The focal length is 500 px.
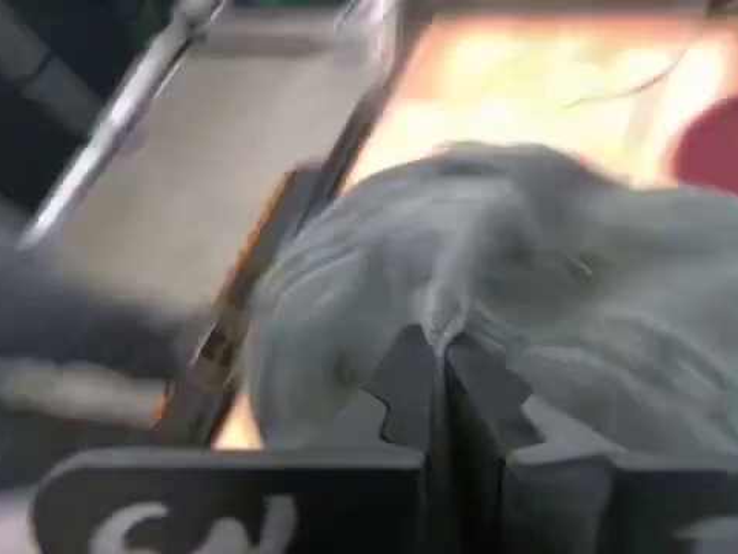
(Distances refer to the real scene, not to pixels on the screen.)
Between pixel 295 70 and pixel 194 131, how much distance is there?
1.622 ft

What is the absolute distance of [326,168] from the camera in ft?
1.57

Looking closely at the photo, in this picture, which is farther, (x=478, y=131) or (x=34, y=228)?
(x=34, y=228)

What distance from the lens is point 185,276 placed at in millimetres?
1717

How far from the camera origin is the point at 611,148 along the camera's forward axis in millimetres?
397

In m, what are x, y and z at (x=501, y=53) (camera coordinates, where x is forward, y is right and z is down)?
(0.485, 0.131, -0.220)

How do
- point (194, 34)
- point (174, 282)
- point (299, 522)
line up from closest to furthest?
1. point (299, 522)
2. point (174, 282)
3. point (194, 34)

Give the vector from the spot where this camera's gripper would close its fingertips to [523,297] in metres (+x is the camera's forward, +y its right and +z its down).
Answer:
(0.001, 0.021, -0.013)

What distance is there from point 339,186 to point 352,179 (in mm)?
15

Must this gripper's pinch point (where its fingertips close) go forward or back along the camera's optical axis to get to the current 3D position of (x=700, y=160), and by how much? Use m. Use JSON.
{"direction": "forward", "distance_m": 0.252}

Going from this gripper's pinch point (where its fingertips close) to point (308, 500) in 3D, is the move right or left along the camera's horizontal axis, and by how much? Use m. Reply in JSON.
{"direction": "left", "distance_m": 0.017}

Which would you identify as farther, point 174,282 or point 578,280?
point 174,282

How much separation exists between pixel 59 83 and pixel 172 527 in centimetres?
253.2

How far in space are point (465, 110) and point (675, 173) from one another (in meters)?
0.19

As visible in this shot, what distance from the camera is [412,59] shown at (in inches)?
20.48

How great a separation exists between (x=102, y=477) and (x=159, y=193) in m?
2.13

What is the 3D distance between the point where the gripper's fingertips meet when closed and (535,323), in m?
0.02

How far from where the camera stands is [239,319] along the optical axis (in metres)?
0.39

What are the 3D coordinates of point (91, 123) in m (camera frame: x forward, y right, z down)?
(2.230, -1.233, -0.682)

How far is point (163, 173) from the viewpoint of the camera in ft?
6.65

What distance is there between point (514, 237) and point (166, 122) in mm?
2365

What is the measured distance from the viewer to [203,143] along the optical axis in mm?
2031

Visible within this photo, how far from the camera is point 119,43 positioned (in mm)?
2323

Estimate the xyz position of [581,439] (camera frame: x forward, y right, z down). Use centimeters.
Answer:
(6.1, 2.6, 2.0)

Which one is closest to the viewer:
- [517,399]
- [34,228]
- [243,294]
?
[517,399]

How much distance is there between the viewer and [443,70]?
0.50 meters

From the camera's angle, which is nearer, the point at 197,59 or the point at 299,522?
the point at 299,522
